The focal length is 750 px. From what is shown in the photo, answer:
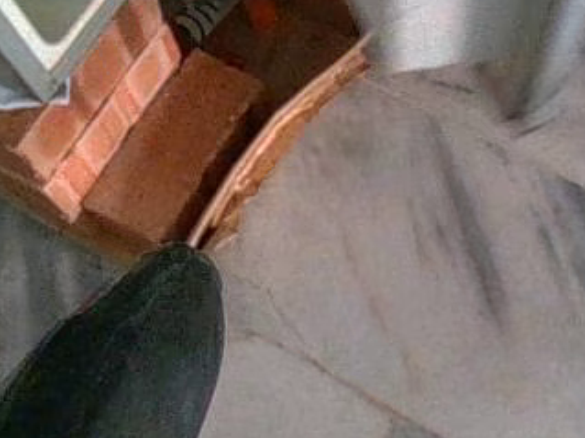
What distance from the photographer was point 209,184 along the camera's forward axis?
74.4cm

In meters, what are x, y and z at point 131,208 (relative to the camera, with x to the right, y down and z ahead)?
(-0.148, -0.009, 0.719)

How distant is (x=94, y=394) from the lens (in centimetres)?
7.0

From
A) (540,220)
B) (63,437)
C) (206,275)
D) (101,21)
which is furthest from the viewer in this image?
(540,220)

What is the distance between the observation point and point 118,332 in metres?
0.077

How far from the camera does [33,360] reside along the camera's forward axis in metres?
0.075

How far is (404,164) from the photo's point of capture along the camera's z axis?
79.7 cm

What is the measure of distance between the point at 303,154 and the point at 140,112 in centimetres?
17.1

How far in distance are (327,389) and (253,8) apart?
433mm

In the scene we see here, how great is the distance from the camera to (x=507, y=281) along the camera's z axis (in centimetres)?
73.7

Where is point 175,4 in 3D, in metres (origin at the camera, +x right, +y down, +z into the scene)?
(-0.131, -0.244, 0.885)

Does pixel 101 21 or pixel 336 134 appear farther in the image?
pixel 336 134

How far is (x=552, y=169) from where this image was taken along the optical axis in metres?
0.781

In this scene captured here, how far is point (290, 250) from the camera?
76.8 centimetres

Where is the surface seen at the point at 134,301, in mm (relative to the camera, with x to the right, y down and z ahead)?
(-17, 9, 84)

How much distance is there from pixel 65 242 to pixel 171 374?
744 millimetres

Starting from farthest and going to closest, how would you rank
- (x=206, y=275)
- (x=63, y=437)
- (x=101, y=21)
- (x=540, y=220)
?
(x=540, y=220) > (x=101, y=21) > (x=206, y=275) > (x=63, y=437)

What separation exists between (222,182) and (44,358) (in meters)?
0.630

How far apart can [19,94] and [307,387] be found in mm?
355

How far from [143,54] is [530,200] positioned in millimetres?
412

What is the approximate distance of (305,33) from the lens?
2.791ft

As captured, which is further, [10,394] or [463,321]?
[463,321]

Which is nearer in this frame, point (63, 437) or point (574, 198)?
point (63, 437)
